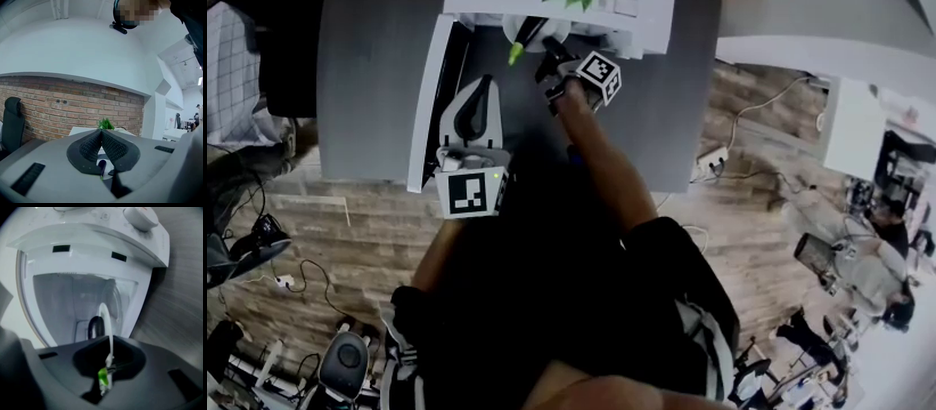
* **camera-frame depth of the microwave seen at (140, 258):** 6 cm.
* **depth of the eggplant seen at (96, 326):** 14 cm.
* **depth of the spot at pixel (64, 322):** 25 cm.
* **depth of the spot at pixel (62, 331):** 22 cm.
